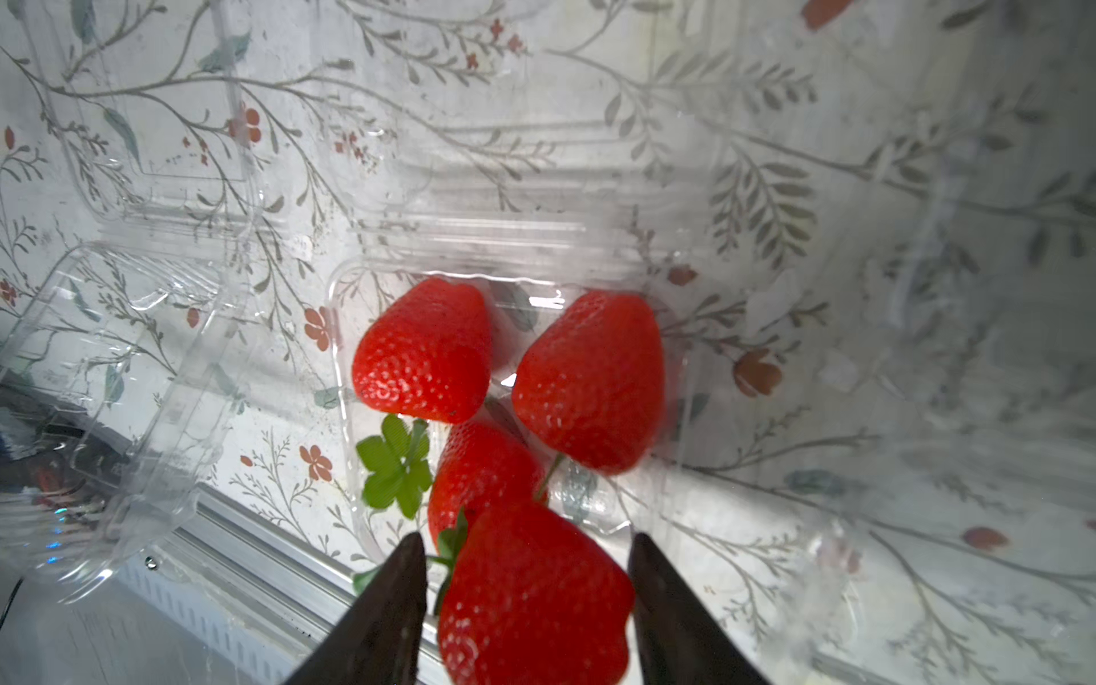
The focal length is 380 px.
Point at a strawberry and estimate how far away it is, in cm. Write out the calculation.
Location: (420, 372)
Edges: (363, 336), (490, 358)
Size in the image = sqrt((490 - 363)^2 + (358 - 336)^2) = 129 px
Physical size: about 3.5 cm
Distance = focal length * physical size / size in the image = 380 * 3.5 / 129 = 10.3 cm
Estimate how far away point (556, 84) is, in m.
0.103
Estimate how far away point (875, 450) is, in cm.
10.1
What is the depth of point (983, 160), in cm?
8.0
